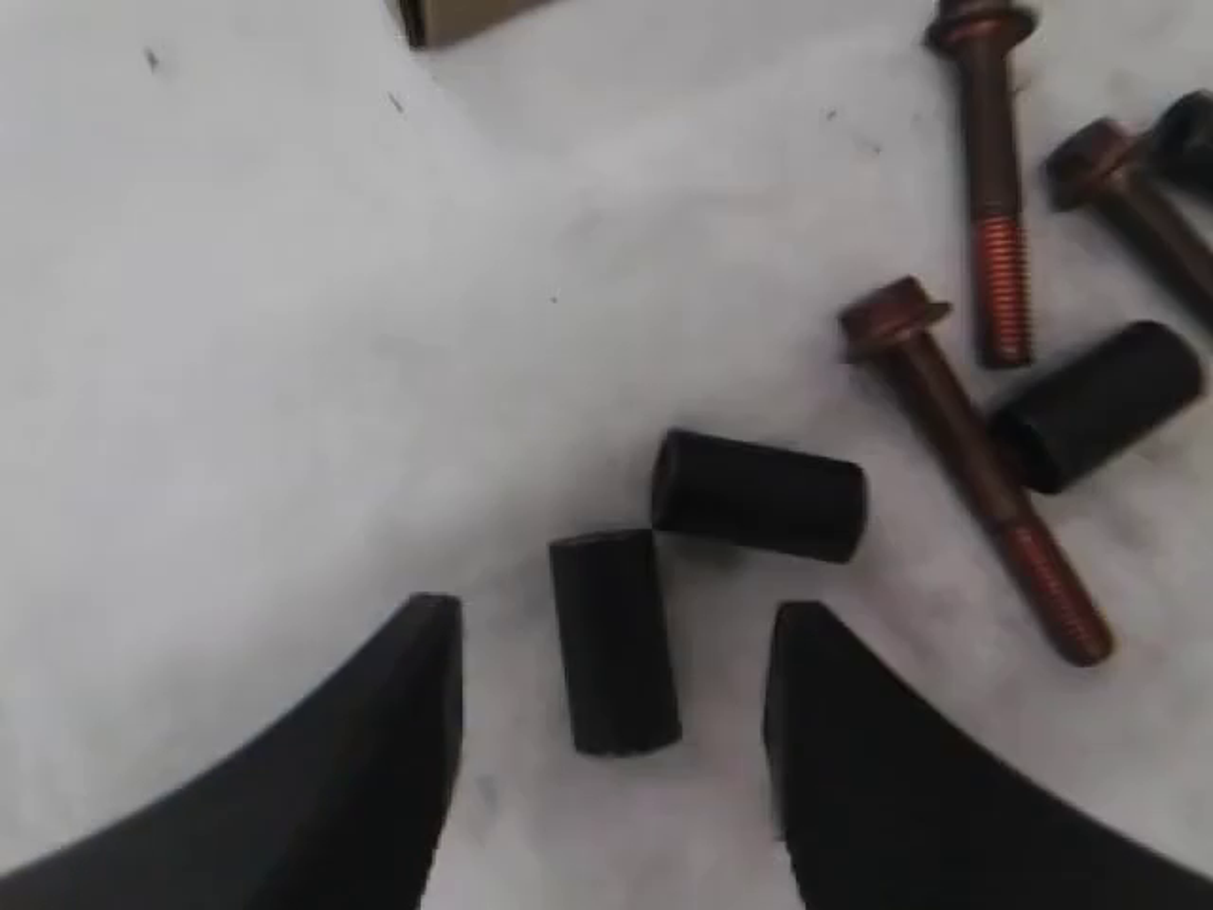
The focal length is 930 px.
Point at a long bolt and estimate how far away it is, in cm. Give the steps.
Position in the image: (977, 463)
Opposite edges: (871, 294), (1113, 638)
Size in the image = sqrt((1113 - 871)^2 + (638 - 294)^2) = 421 px
Real size: about 7.3 cm
Depth = focal length * real size / size in the image = 930 * 7.3 / 421 = 16.1 cm
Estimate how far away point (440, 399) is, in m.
0.165
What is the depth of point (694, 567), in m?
0.164
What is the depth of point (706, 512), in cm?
15.1
